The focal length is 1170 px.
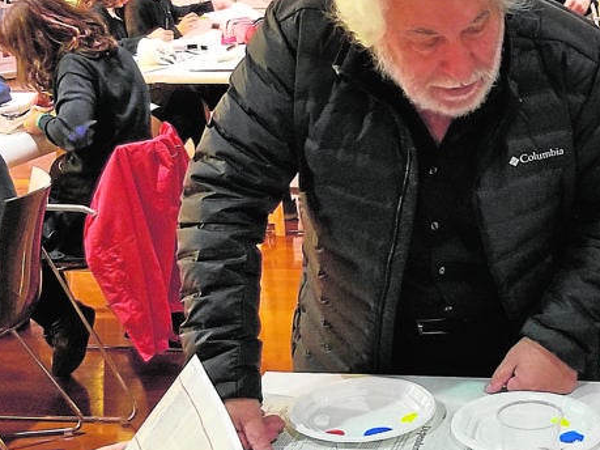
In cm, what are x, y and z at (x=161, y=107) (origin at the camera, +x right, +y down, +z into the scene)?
(-70, -60, 615)

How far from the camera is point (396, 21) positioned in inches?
66.2

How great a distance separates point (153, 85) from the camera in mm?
6135

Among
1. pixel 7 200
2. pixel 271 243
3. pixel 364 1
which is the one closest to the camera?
pixel 364 1

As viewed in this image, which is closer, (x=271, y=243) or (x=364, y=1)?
(x=364, y=1)

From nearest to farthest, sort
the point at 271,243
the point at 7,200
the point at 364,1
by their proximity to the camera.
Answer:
1. the point at 364,1
2. the point at 7,200
3. the point at 271,243

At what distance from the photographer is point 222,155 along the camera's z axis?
1865 mm

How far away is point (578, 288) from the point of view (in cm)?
184

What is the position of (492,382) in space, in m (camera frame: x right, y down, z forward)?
(0.30, 0.25, 1.80)

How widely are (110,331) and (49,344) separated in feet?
0.97

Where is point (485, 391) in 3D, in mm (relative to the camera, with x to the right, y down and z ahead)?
(288, 259, 1801)

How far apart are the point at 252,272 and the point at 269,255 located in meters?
3.63

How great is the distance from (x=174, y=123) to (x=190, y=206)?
14.4ft

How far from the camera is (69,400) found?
12.5ft

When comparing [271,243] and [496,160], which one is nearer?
[496,160]

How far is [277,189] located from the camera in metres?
1.91

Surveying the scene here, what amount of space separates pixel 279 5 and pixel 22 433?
2.24m

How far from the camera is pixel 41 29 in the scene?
441cm

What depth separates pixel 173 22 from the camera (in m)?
7.00

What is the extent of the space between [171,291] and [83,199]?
70 centimetres

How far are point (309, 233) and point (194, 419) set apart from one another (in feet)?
2.09

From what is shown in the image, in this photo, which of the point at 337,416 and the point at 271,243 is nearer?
the point at 337,416

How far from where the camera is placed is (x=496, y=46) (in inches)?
68.1
